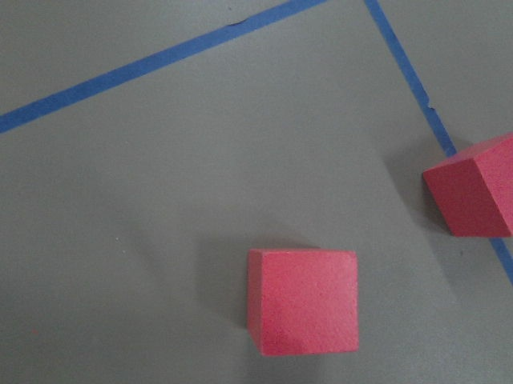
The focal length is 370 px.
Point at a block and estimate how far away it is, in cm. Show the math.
Pixel: (301, 290)
Opposite edges: (302, 249), (302, 354)
Span in pixels = 354 − 249 = 105 px
Actual span ≈ 5.0 cm
Distance = focal length × actual span ÷ span in pixels = 370 × 5.0 ÷ 105 = 17.6 cm
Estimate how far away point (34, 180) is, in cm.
21.5
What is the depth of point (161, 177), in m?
0.228
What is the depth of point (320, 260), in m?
0.186
